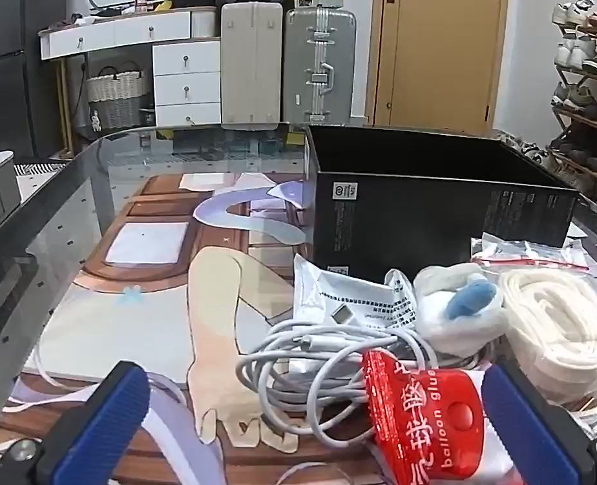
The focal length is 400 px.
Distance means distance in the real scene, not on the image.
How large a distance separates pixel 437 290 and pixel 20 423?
210 mm

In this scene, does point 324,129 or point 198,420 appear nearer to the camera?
point 198,420

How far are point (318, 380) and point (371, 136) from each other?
0.748 ft

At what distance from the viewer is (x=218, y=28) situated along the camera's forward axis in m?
1.72

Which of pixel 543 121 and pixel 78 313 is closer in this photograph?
pixel 78 313

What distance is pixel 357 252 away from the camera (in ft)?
0.74

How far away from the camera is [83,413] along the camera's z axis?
0.246ft

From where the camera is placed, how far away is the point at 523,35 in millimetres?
2046

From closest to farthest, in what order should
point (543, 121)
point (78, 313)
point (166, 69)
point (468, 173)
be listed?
point (78, 313) < point (468, 173) < point (166, 69) < point (543, 121)

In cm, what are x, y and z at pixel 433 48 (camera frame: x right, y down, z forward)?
(85.2, -125.2, 222.4)

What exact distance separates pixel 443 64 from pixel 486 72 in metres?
0.33

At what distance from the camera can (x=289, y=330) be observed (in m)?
0.15

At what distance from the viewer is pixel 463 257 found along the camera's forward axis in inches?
9.07

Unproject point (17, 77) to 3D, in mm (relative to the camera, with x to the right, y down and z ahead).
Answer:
(-1520, -886, 1600)

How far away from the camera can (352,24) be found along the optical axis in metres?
1.69

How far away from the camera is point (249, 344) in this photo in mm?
197

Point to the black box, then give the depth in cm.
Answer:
[421, 200], 21.2 cm

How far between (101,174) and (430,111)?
2.35m
